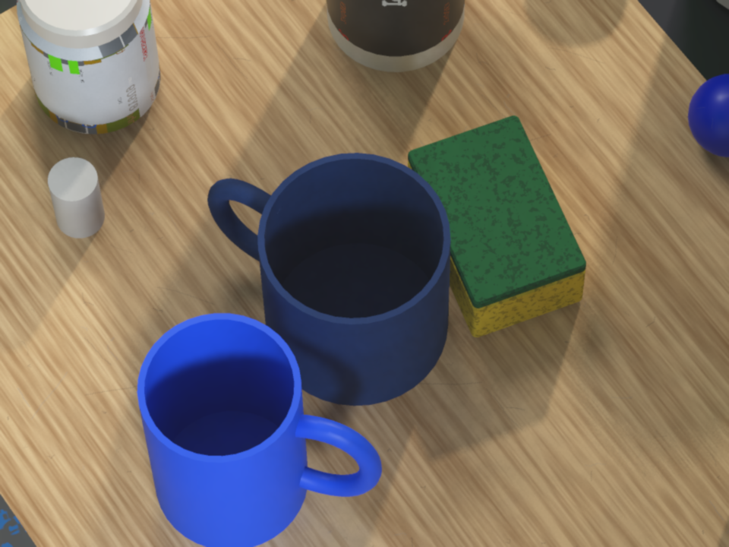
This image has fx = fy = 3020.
What distance separates the cylinder near (76,197) from the camera?
around 1.41 metres
how far between the mug near (233,411) and the cylinder near (76,197)
around 0.12 metres
Estimate depth: the spot at pixel (419,347).
around 1.37 metres
distance camera the mug near (233,411)
around 1.39 metres
